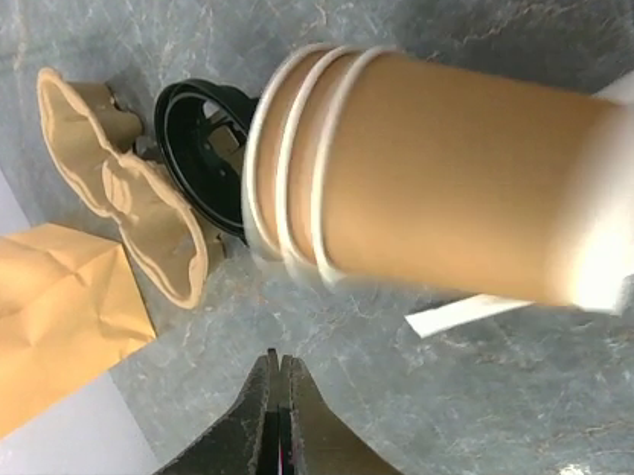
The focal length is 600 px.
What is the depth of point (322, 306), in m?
0.386
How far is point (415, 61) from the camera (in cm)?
17.8
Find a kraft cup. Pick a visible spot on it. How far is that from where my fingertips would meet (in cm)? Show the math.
Where the fingertips would meet: at (282, 366), depth ≈ 14.9 cm
Kraft cup: at (464, 181), depth ≈ 16.0 cm
Forward = object depth - fingertip depth = 16.0 - 14.9 = 1.1 cm
Right of the fingertips ≈ 4.9 cm
Down from the fingertips ≈ -4.8 cm
Straight-line distance = sqrt(forward^2 + right^2 + down^2) = sqrt(1.1^2 + 4.9^2 + (-4.8)^2) = 6.9 cm
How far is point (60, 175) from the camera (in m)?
0.639
